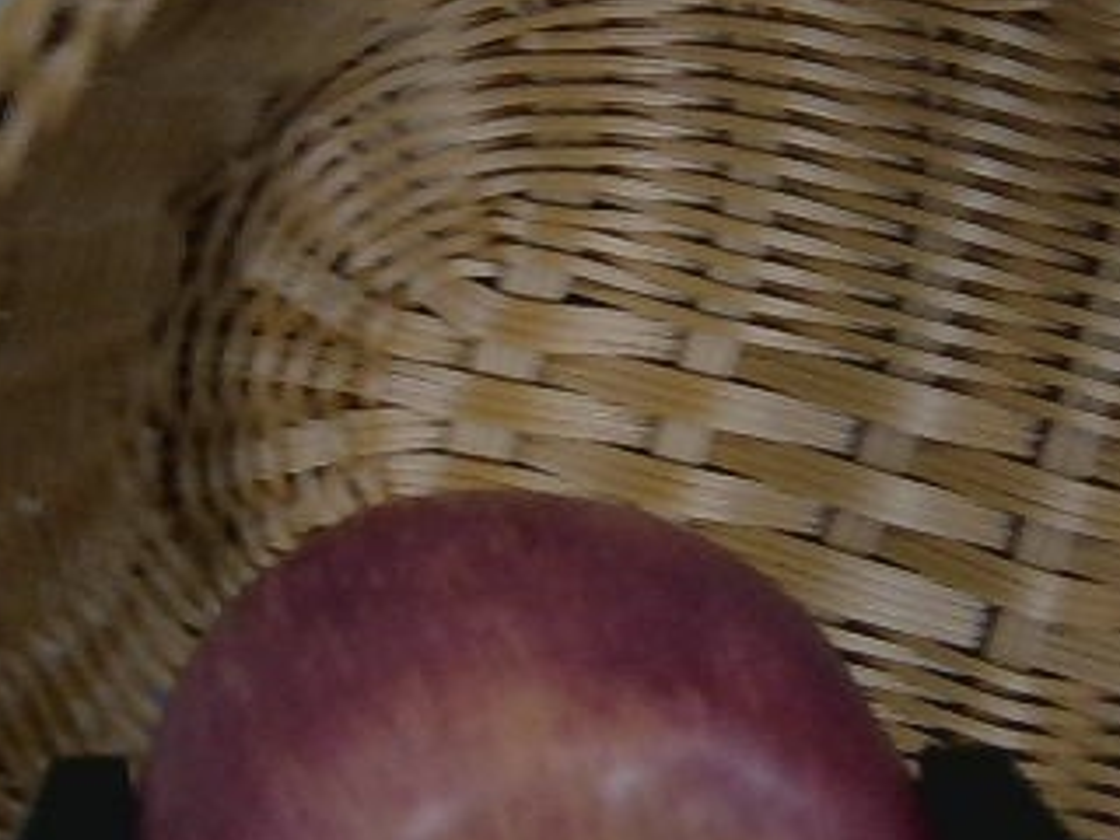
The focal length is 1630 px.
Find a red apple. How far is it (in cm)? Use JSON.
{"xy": [519, 789], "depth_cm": 11.7}
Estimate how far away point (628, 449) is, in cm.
28.0
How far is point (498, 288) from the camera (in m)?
0.278
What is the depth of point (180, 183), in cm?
26.2
